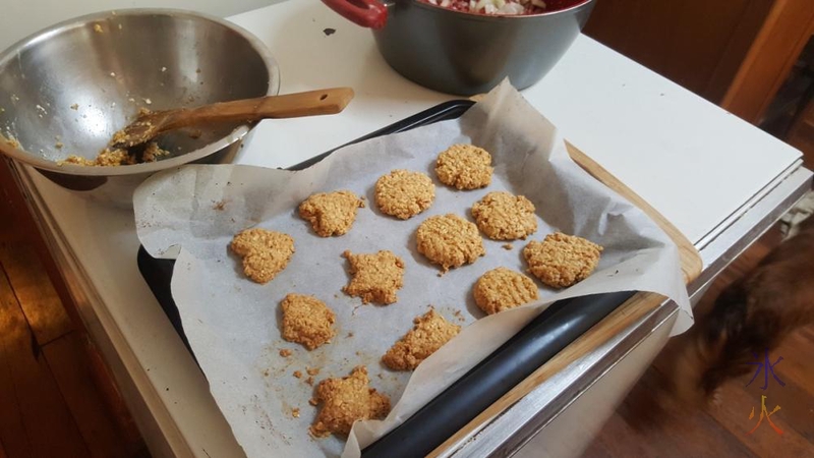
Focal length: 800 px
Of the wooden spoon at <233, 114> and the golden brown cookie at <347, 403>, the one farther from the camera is the wooden spoon.
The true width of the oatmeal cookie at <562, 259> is 6.8 cm.
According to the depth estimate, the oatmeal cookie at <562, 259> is 74.4 cm from the camera.
